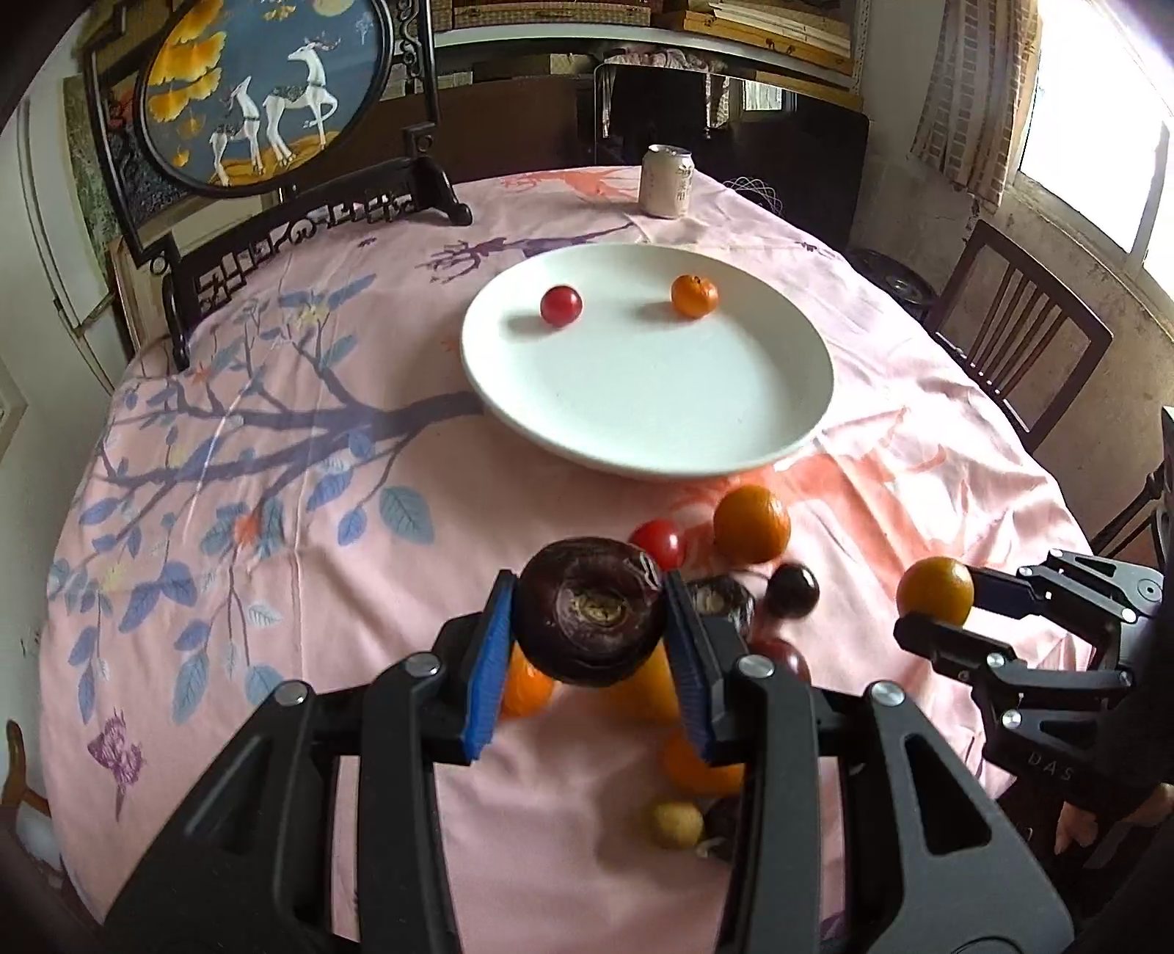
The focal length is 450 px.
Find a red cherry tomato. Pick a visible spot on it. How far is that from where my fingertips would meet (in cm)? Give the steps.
Where the fingertips would meet: at (585, 583), depth ≈ 13.1 cm
Red cherry tomato: at (658, 538), depth ≈ 20.2 cm
Ahead = object depth − fingertip depth = 20.2 − 13.1 = 7.1 cm
Right of the fingertips ≈ 3.3 cm
Down from the fingertips ≈ -0.2 cm
Distance = √(ahead² + right² + down²) = √(7.1² + 3.3² + (-0.2)²) = 7.8 cm
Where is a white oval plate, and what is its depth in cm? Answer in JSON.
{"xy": [637, 389], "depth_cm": 28.9}
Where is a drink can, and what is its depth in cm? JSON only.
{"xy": [666, 173], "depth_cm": 45.4}
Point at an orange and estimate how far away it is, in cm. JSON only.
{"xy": [752, 521], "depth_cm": 19.8}
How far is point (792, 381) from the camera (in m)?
0.290
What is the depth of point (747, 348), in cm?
32.1
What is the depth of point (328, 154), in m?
0.362
